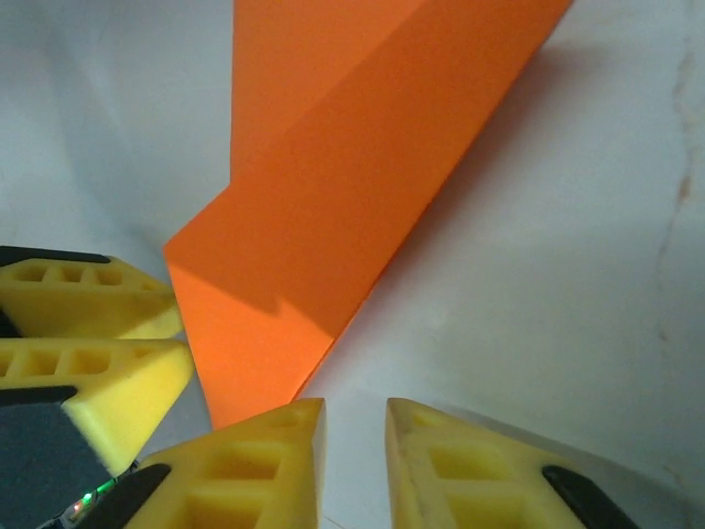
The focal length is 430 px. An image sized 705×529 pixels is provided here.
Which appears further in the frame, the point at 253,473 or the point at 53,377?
the point at 53,377

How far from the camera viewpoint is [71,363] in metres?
0.123

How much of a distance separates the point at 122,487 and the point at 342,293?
52 mm

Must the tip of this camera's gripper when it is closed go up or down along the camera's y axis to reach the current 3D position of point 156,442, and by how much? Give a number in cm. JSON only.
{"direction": "down", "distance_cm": 7.3}

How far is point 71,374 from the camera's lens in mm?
121

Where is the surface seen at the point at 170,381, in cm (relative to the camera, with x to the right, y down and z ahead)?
(-5.8, 3.8, 13.9)

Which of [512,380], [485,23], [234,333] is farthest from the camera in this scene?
[234,333]

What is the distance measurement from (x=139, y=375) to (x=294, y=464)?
0.272 feet

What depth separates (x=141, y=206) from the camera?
19.0cm

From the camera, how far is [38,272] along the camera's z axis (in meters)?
0.154

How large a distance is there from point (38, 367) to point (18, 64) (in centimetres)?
23.2

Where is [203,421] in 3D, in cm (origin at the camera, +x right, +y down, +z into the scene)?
(-6.9, 7.4, 20.2)

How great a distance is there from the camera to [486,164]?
0.081 meters

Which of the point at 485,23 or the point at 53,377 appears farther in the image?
the point at 53,377

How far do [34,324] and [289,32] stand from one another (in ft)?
0.424

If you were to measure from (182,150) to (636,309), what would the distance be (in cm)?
14.5

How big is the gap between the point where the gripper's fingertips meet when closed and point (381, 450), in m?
0.034

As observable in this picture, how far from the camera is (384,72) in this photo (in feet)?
0.248

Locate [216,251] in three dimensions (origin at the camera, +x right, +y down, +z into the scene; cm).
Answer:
(-3.3, -0.3, 10.6)

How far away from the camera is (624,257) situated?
0.069 metres

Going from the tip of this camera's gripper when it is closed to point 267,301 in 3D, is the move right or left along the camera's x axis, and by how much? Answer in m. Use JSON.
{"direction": "left", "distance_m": 0.021}

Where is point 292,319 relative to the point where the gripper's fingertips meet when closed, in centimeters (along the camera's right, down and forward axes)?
(-1.5, -2.1, 0.9)

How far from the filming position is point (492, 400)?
93 mm

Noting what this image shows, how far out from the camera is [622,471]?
0.256 feet

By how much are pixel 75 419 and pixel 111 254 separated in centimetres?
13.6

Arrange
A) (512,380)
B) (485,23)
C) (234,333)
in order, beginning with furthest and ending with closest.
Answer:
1. (234,333)
2. (512,380)
3. (485,23)
